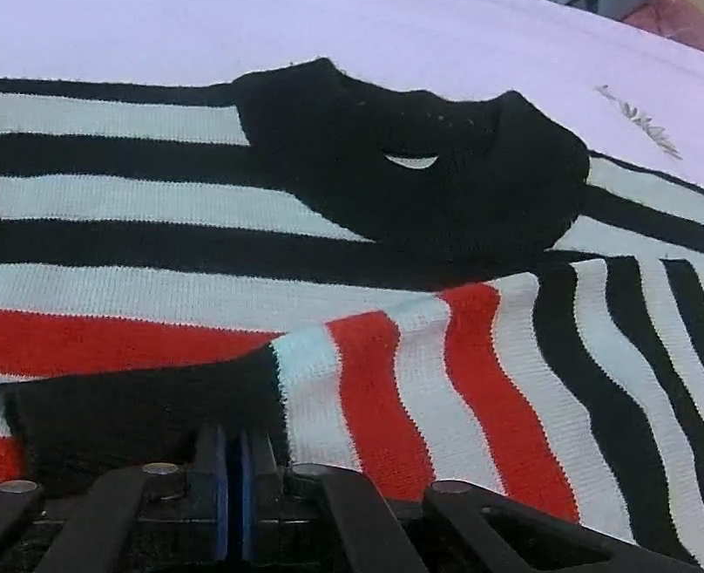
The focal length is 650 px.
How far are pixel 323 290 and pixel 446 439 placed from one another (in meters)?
0.061

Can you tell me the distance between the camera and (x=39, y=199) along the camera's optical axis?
0.185 metres

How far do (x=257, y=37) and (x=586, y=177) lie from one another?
162 millimetres

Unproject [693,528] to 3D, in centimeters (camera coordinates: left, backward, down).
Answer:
(-10.5, -16.6, 7.0)

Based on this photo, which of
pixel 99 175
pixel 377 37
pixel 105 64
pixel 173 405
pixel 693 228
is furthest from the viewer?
pixel 377 37

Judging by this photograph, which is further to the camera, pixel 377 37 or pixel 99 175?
pixel 377 37

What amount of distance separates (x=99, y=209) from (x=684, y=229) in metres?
0.249

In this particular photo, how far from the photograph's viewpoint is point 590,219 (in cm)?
25.8

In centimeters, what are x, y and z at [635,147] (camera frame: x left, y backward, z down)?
(-15.4, -32.0, -7.2)

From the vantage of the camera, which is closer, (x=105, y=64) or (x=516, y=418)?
(x=516, y=418)

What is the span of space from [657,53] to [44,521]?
0.483 m

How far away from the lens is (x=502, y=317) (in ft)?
0.625

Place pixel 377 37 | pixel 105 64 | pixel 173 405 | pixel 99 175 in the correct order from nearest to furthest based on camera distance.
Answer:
pixel 173 405
pixel 99 175
pixel 105 64
pixel 377 37

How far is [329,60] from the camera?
287 millimetres

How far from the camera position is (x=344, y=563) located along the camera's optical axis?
0.076 m

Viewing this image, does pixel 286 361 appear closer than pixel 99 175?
Yes

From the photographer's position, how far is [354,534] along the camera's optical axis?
81 mm

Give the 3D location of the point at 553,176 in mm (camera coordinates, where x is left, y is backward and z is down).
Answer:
(-87, -267, -46)

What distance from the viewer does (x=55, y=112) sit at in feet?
0.686

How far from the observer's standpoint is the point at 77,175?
0.195 m

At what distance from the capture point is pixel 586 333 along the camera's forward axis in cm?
20.1

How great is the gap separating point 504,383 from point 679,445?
65mm

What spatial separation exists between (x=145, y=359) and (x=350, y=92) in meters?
0.150
